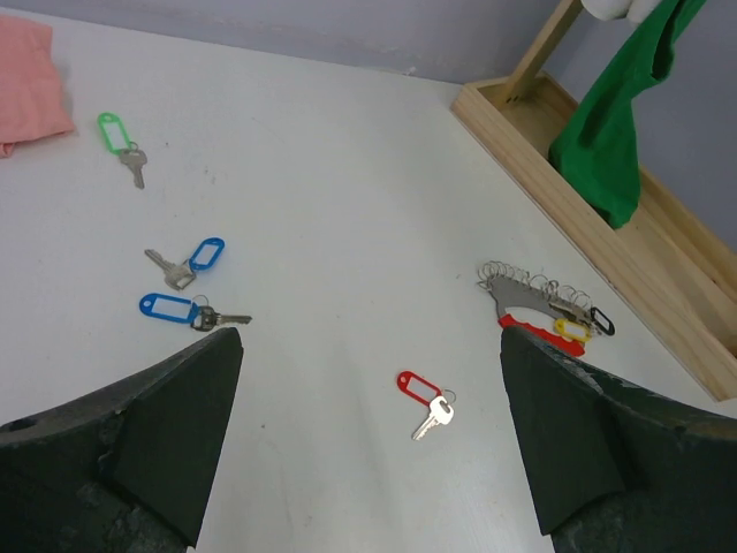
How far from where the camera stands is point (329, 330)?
1.424ft

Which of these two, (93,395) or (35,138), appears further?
(35,138)

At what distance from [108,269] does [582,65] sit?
88.1 cm

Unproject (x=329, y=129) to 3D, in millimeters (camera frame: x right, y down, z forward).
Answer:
(-60, -194, 596)

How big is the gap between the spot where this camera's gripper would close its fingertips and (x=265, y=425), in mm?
255

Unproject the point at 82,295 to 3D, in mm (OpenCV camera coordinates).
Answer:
(-243, 16, 369)

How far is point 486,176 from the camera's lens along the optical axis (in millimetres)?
662

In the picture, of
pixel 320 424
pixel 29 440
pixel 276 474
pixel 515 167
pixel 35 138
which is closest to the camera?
pixel 29 440

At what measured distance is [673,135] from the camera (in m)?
0.827

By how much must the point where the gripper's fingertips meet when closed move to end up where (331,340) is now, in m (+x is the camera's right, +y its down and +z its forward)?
(-0.040, 0.043, 0.280)

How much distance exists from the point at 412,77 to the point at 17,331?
64.4 centimetres

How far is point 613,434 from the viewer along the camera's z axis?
0.256ft

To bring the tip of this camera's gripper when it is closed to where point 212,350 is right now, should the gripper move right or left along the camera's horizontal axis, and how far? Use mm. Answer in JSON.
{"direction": "left", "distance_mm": 42}

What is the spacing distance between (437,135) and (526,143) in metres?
0.131

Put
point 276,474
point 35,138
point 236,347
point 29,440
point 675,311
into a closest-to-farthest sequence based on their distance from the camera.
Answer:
point 29,440
point 236,347
point 276,474
point 35,138
point 675,311

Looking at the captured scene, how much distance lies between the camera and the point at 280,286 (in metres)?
0.442

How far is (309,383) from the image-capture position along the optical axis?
0.398 meters

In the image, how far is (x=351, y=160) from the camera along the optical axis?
578mm

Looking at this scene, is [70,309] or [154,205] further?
[154,205]

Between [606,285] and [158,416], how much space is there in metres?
0.649

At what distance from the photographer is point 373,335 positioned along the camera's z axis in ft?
1.469

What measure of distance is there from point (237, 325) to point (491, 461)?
0.266 meters

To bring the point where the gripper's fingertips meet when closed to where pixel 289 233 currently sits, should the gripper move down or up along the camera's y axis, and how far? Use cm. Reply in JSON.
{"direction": "up", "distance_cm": 6.4}

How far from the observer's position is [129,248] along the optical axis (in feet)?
1.332

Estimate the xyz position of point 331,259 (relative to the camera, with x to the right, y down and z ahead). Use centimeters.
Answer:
(-4.7, -1.7, 48.1)

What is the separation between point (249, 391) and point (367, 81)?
51.3 centimetres

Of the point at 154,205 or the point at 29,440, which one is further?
the point at 154,205
